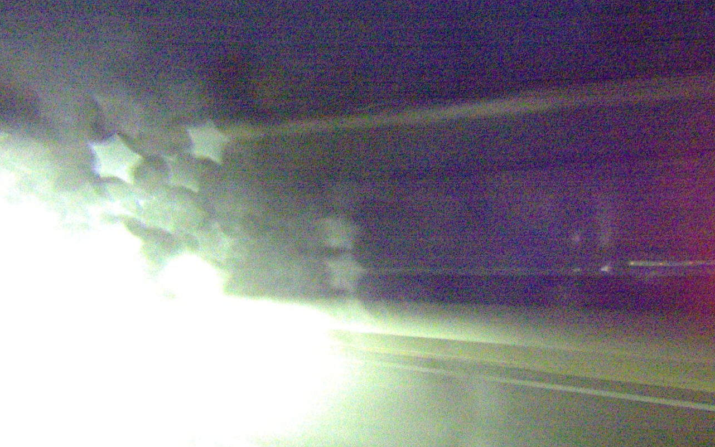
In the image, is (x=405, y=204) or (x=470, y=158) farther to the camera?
(x=405, y=204)

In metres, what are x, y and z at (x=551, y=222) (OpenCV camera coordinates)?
(8.64, -0.04, 24.58)

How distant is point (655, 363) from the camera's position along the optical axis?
6.93 metres

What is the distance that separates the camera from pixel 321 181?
3043 cm

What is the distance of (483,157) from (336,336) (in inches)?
517

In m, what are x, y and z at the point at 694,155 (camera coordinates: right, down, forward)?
(13.54, -2.65, 22.16)

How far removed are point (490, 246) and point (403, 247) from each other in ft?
17.7

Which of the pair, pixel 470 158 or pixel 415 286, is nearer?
pixel 415 286

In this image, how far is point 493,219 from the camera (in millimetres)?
26508

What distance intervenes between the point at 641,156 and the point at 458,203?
8531 mm

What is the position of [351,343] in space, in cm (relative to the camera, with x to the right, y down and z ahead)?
(-10, 220, 1040)

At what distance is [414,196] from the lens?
29.7 meters

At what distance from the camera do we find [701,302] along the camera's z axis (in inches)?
301

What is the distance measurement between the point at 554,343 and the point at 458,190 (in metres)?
20.5

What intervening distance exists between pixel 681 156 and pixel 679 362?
1872 cm

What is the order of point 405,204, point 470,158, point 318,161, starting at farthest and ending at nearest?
point 405,204 > point 318,161 > point 470,158

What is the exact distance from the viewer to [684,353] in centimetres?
677

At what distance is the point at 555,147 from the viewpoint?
833 inches

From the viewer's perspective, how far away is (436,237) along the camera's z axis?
28.9 m

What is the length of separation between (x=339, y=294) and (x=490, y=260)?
16.6m

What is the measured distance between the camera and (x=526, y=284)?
1056 centimetres

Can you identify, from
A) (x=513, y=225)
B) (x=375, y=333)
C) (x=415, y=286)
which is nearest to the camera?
(x=375, y=333)

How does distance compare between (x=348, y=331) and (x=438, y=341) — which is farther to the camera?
(x=348, y=331)
